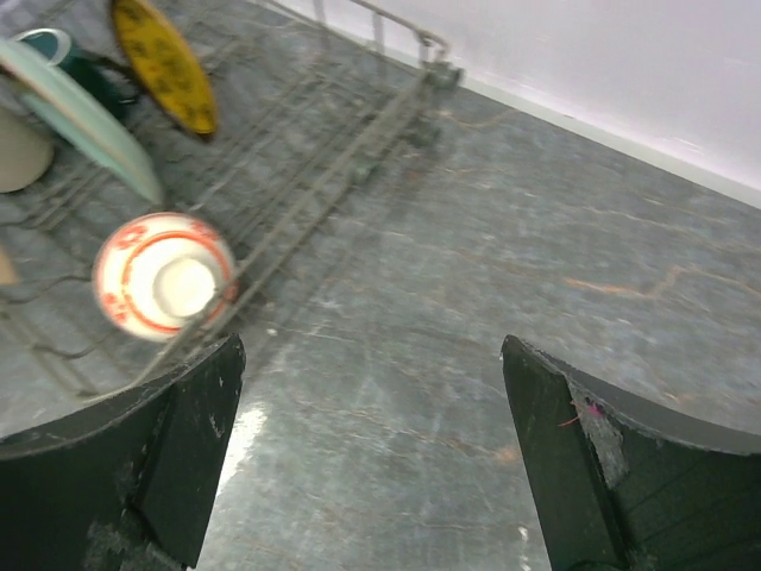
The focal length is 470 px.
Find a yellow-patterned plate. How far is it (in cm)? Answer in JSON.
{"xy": [168, 68], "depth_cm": 47.9}
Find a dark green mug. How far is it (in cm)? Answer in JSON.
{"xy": [60, 48], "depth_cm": 45.5}
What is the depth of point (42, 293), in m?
0.461
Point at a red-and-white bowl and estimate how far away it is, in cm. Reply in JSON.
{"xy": [162, 267], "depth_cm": 35.4}
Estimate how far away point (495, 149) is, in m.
0.495
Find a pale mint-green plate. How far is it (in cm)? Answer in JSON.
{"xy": [49, 92], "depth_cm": 32.0}
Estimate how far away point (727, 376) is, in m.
0.390
